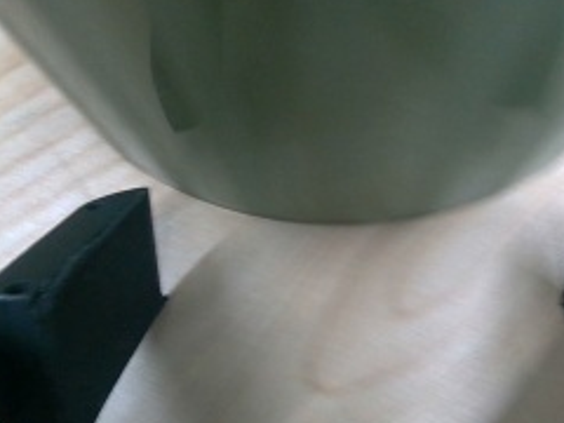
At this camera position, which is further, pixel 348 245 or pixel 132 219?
pixel 348 245

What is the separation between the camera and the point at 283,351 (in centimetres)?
9.9

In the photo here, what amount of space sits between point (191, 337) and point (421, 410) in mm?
46

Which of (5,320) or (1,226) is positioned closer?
(5,320)

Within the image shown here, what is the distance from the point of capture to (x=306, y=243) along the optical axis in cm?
10.9

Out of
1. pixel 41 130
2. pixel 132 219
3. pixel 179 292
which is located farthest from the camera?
pixel 41 130

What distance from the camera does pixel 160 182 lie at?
0.119 m

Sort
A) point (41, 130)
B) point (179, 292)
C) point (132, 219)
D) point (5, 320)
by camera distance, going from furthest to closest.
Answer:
point (41, 130) → point (179, 292) → point (132, 219) → point (5, 320)

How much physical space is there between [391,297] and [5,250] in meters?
0.083

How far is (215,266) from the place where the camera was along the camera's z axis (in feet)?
0.357

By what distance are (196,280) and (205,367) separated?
0.018 meters

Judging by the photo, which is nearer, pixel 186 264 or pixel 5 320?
pixel 5 320

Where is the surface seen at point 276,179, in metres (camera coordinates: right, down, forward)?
(-0.001, -0.006, 0.100)

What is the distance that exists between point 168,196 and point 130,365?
0.122 ft

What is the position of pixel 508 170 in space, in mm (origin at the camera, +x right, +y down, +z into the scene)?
(48, -9, 103)

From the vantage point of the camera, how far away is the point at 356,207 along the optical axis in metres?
0.105

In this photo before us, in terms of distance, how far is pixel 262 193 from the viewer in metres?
0.105

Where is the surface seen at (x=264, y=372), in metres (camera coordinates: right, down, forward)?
(-0.003, 0.031, 0.098)

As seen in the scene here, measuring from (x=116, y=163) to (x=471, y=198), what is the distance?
0.267ft

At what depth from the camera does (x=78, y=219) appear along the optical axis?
8.3 centimetres

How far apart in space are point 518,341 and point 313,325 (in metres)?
0.040

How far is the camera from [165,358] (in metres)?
0.101

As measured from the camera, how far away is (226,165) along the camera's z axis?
10.0 centimetres
